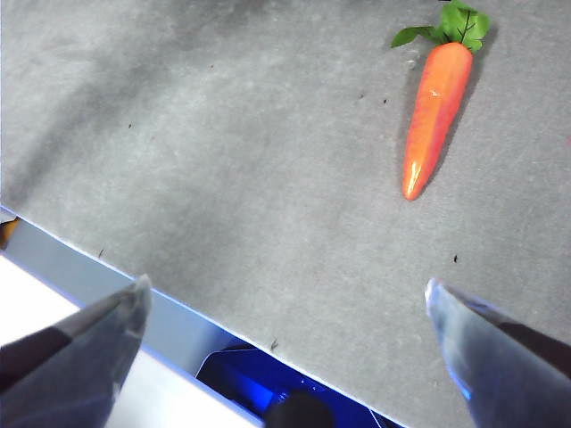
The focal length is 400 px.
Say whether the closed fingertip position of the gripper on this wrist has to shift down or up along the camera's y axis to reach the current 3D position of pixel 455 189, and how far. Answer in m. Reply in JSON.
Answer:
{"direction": "up", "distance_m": 0.045}

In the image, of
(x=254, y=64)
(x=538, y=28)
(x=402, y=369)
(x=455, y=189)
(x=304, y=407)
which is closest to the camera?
(x=304, y=407)

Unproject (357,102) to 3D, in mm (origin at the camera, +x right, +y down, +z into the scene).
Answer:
(63, -108, 393)

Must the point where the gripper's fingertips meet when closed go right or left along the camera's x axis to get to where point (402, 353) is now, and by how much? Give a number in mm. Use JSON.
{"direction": "right", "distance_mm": 83}

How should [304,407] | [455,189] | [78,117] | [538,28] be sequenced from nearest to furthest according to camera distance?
[304,407] → [455,189] → [538,28] → [78,117]

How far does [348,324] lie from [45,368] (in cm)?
26.6

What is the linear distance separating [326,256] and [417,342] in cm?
9.9

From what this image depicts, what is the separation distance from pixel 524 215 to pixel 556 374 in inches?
10.38

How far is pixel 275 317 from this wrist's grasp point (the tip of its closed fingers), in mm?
219

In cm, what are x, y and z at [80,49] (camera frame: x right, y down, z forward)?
(-29.6, -22.8, 56.3)

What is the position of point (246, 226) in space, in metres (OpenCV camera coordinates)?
(-0.044, 0.014, 0.382)

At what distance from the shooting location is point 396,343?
30.7cm

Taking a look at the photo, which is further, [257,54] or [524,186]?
[257,54]

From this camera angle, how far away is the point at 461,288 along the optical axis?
0.306 meters

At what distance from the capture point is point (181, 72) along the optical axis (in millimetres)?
484

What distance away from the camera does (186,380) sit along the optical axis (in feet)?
1.149

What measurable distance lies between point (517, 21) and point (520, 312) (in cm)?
26.4

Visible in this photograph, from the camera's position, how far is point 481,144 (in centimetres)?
34.0

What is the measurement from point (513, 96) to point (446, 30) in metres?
0.082

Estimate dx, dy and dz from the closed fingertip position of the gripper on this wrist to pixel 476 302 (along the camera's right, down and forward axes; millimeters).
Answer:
(53, 0, -18)

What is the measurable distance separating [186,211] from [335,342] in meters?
0.198

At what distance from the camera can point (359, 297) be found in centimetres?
32.7

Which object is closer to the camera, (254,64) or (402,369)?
(402,369)

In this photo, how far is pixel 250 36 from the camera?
470mm

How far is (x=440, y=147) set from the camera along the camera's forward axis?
0.336m

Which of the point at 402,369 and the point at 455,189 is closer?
the point at 402,369

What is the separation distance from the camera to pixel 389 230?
13.35 inches
